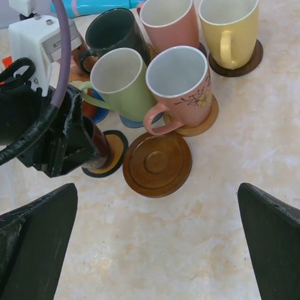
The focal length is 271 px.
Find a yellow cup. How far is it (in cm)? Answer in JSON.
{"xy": [228, 25], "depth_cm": 35.0}
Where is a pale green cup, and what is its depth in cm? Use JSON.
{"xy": [121, 78], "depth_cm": 42.3}
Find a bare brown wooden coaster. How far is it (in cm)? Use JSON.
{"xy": [157, 164], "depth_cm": 41.6}
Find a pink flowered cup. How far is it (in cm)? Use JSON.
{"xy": [181, 78], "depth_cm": 39.6}
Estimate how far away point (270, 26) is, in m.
0.467
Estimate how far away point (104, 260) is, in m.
0.385
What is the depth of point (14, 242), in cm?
8.5
